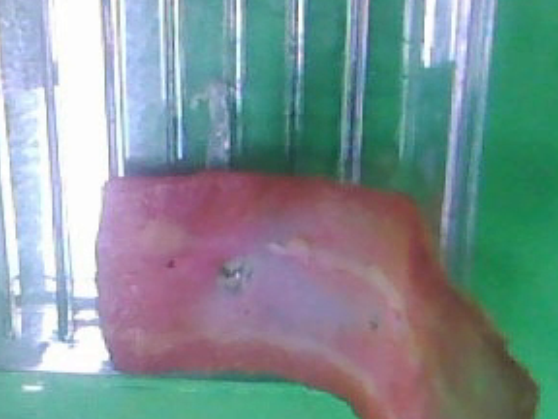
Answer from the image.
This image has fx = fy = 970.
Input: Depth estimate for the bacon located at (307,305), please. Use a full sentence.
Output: The bacon located at (307,305) appears at a camera distance of 18.4 centimetres.
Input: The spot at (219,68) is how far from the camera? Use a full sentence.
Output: In camera coordinates, the spot at (219,68) has a depth of 18.0 centimetres.
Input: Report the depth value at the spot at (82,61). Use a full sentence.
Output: The camera sees the spot at (82,61) at a depth of 18.1 centimetres.
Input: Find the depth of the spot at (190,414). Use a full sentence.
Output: The estimated depth of the spot at (190,414) from the camera is 20.2 centimetres.
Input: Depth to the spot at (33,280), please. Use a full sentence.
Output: Looking through the camera, the spot at (33,280) is about 19.4 centimetres away.
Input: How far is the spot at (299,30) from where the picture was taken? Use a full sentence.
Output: Judging by eye, the spot at (299,30) is 17.6 centimetres from the camera.
